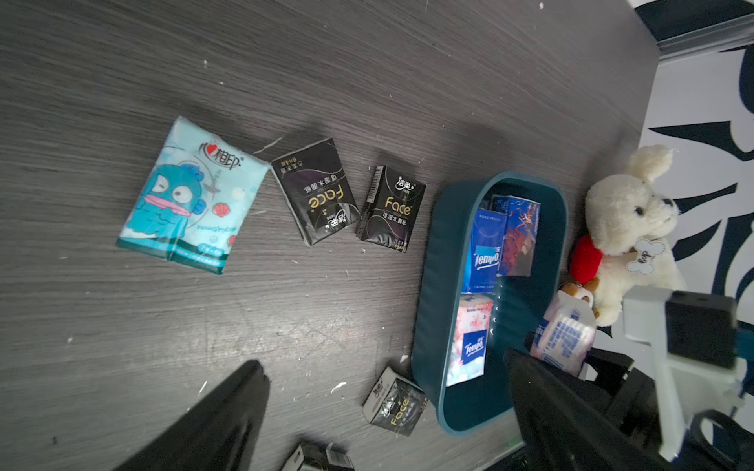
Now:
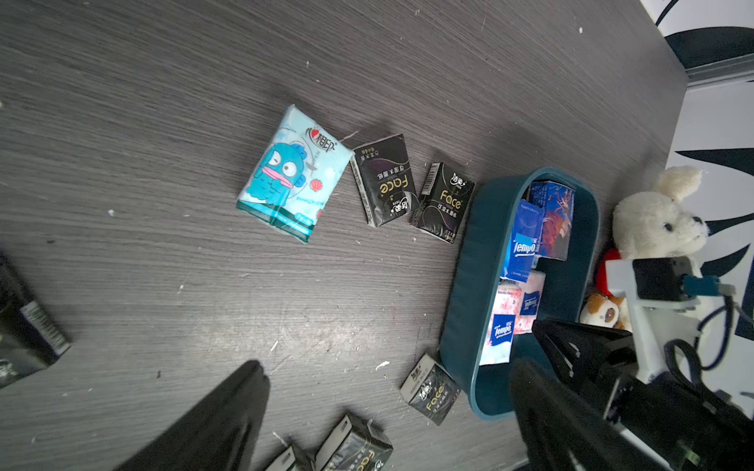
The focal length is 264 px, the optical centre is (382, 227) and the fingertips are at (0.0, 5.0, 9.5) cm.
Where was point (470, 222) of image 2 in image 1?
[428, 226]
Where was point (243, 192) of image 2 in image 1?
[124, 227]
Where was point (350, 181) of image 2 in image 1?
[277, 195]
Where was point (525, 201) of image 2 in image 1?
[483, 210]
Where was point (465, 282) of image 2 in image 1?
[426, 296]
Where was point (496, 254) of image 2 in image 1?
[455, 268]
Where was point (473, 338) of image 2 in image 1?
[438, 357]
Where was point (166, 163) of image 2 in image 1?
[23, 198]
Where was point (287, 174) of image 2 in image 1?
[180, 201]
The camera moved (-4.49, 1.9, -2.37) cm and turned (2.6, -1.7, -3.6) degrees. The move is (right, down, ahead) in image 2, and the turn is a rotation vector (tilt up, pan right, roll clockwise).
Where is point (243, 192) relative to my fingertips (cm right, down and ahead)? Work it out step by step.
In image 1: (124, 227)
Lens distortion: small
With the camera's turn undone = (124, 227) rotated by (-2.6, 1.7, 3.6) degrees = (139, 223)
Shift in x = 139 - 243 = -104 px
Pixels from centre = 139 - 382 = -243 px
Depth = (focal length × move right - pixels from centre × move ahead) / shift = (264 × (-4.49) - (-243) × (-2.37)) / (-104) = (-1185.36 - 575.91) / (-104) = -1761.27 / (-104) = 16.9 cm
Right of the camera ≈ -8.9 cm
Down from the camera ≈ -2.1 cm
Offset = (right, down, depth) - fingertips = (-8.9, -2.1, 16.9) - (0.0, 5.0, 9.5) = (-8.9, -7.1, 7.4) cm
Would closing now pinch that exact spot? no
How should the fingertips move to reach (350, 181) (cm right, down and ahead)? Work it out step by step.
In image 1: (277, 195)
Lens distortion: small
With the camera's turn undone = (277, 195) rotated by (-2.6, 1.7, 3.6) degrees = (288, 201)
Shift in x = 288 - 350 = -62 px
Pixels from centre = 288 - 382 = -94 px
Depth = (focal length × move right - pixels from centre × move ahead) / shift = (264 × (-4.49) - (-94) × (-2.37)) / (-62) = (-1185.36 - 222.78) / (-62) = -1408.14 / (-62) = 22.7 cm
Right of the camera ≈ -2.8 cm
Down from the camera ≈ -3.7 cm
Offset = (right, down, depth) - fingertips = (-2.8, -3.7, 22.7) - (0.0, 5.0, 9.5) = (-2.8, -8.7, 13.2) cm
Would closing now pinch that exact spot? no
